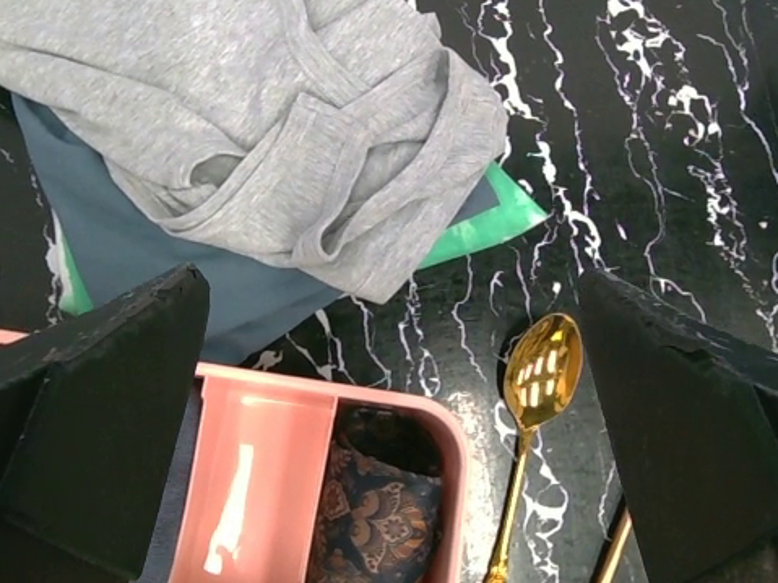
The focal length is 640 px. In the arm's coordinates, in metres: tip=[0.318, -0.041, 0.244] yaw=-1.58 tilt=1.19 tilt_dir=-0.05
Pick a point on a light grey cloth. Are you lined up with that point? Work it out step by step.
Light grey cloth: at (281, 112)
Going straight down, the gripper lands at: (354, 359)
Error right in the picture ~ -0.047 m
Error up in the picture ~ 0.128 m
Picture right, in the arm's axes = (cos(yaw), sin(yaw)) = (cos(-1.58), sin(-1.58)) = (-0.009, -1.000)
Picture up, in the arm's axes = (-sin(yaw), cos(yaw)) = (1.000, -0.009)
Move = error right * picture right + error up * picture up = -0.047 * (-0.009, -1.000) + 0.128 * (1.000, -0.009) = (0.128, 0.046) m
Target = tip + move = (0.318, -0.041) + (0.128, 0.046) = (0.446, 0.005) m
Distance to move = sqrt(0.128**2 + 0.046**2) = 0.136 m
Lined up (within 0.02 m)? 0.136 >= 0.02, so no
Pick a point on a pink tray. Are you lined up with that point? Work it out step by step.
Pink tray: at (263, 437)
Going straight down, the gripper lands at: (354, 359)
Error right in the picture ~ -0.048 m
Error up in the picture ~ -0.043 m
Picture right, in the arm's axes = (cos(yaw), sin(yaw)) = (cos(-1.58), sin(-1.58)) = (-0.009, -1.000)
Picture up, in the arm's axes = (-sin(yaw), cos(yaw)) = (1.000, -0.009)
Move = error right * picture right + error up * picture up = -0.048 * (-0.009, -1.000) + (-0.043) * (1.000, -0.009) = (-0.043, 0.048) m
Target = tip + move = (0.318, -0.041) + (-0.043, 0.048) = (0.275, 0.007) m
Distance to move = sqrt((-0.043)**2 + 0.048**2) = 0.064 m
Lined up (within 0.02 m)? 0.064 >= 0.02, so no
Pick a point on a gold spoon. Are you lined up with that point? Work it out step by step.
Gold spoon: at (544, 364)
Going straight down, the gripper lands at: (354, 359)
Error right in the picture ~ 0.104 m
Error up in the picture ~ -0.003 m
Picture right, in the arm's axes = (cos(yaw), sin(yaw)) = (cos(-1.58), sin(-1.58)) = (-0.009, -1.000)
Picture up, in the arm's axes = (-sin(yaw), cos(yaw)) = (1.000, -0.009)
Move = error right * picture right + error up * picture up = 0.104 * (-0.009, -1.000) + (-0.003) * (1.000, -0.009) = (-0.004, -0.104) m
Target = tip + move = (0.318, -0.041) + (-0.004, -0.104) = (0.314, -0.145) m
Distance to move = sqrt((-0.004)**2 + (-0.104)**2) = 0.104 m
Lined up (within 0.02 m)? 0.104 >= 0.02, so no
